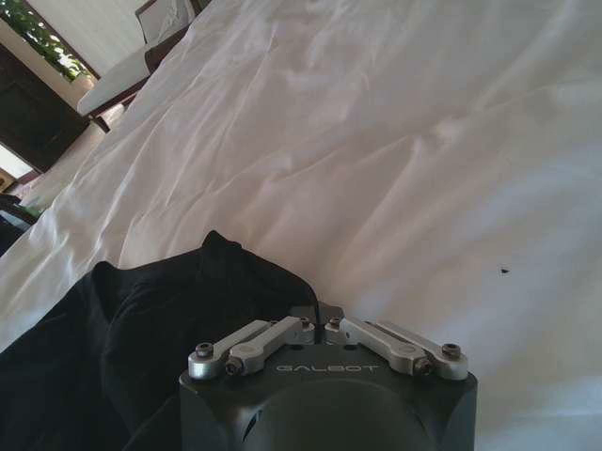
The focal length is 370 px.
Input: As seen in the photo, which lies farther from the camera: the spot at (19, 171) or the spot at (446, 123)? Reply in plain English.
Output: The spot at (19, 171), it's more distant.
Input: Work out how far the spot at (54, 99) is from the camera's viewpoint. Roughly is fine. Reply in plain English.
Output: 4.17 meters from the camera.
Input: What is the direct line distance between the spot at (114, 200) and the spot at (483, 382)? Roughly is fine. Reply in plain English.
Output: Around 0.50 meters.
Input: Depth of the spot at (267, 101) from the viewer? Roughly is fine. Reply in plain English.
Output: Depth: 0.44 meters.
Input: Which is nearer to us in this shot, the spot at (114, 200) or the spot at (320, 216)? Reply in plain English.
Output: Closer: the spot at (320, 216)
